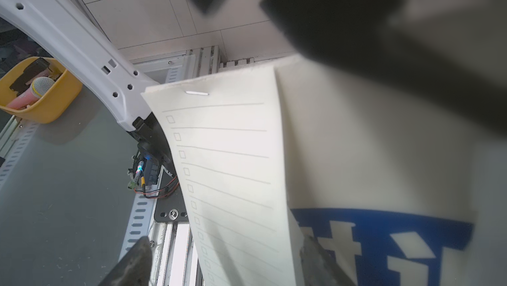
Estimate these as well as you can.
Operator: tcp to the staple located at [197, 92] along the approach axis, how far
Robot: 1.6 inches
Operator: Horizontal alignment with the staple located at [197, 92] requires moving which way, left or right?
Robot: left
